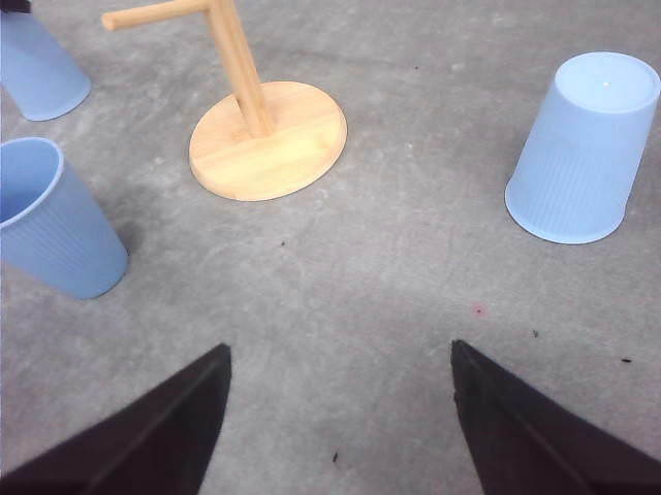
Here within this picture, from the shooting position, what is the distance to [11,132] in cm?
51.8

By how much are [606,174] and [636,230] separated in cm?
7.5

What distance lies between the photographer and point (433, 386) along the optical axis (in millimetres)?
295

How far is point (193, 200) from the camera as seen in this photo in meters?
0.42

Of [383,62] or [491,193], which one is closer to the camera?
[491,193]

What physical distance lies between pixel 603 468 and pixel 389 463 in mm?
223

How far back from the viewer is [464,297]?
1.069 feet

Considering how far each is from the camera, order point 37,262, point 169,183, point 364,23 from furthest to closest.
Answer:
point 364,23
point 169,183
point 37,262

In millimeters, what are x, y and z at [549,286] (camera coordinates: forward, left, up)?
(322, -144, -27)

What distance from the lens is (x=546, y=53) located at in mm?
459

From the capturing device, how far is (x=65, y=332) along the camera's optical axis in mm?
358

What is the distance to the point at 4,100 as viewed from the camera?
1.829ft

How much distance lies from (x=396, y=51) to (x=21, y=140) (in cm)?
35.6

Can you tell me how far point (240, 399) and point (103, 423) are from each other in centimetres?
23.6

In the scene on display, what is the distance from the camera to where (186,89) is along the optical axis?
514 millimetres

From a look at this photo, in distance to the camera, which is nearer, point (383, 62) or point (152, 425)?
point (152, 425)

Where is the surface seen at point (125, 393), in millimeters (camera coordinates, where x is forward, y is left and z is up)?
(323, 147, -101)

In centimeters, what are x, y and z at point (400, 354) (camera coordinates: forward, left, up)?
(30.9, -4.0, -7.2)

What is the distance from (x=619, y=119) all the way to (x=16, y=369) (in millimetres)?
435

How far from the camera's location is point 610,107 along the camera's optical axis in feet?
0.86

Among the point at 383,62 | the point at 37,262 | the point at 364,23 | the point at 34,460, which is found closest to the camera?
the point at 34,460

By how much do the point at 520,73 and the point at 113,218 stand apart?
1.315ft

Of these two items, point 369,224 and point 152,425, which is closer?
point 152,425
